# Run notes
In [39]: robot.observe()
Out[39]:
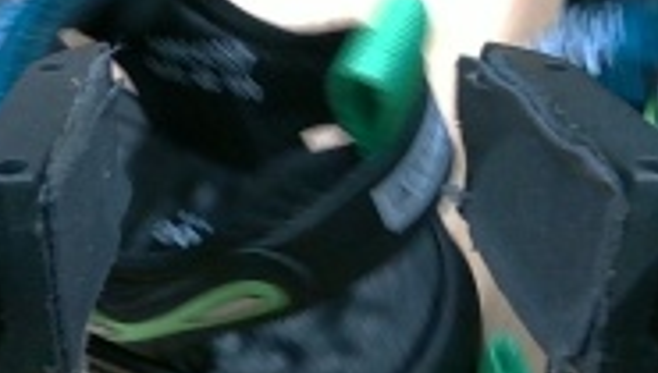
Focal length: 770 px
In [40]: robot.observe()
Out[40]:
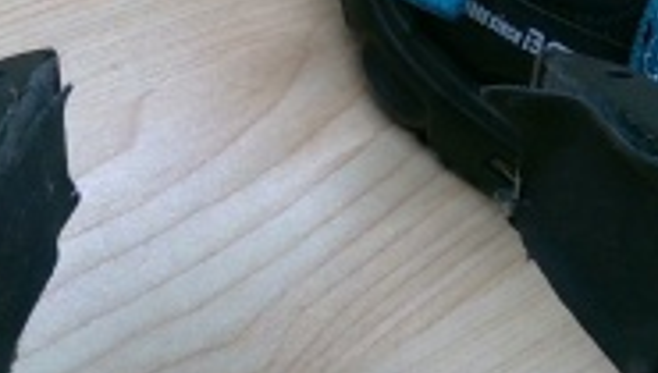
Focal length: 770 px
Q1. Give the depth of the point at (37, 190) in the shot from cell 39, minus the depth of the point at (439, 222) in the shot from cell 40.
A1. -12.0 cm

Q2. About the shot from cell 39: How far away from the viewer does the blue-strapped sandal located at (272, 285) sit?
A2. approx. 12.7 cm

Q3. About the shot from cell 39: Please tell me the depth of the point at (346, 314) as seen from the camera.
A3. approx. 14.6 cm

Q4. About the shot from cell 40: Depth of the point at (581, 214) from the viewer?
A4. approx. 9.4 cm

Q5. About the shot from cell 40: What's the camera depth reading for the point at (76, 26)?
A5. approx. 19.8 cm

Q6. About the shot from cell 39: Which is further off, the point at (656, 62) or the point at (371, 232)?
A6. the point at (656, 62)

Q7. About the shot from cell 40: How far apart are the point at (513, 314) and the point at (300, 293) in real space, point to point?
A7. approx. 5.0 cm

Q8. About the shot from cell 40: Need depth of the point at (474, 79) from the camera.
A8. approx. 18.5 cm

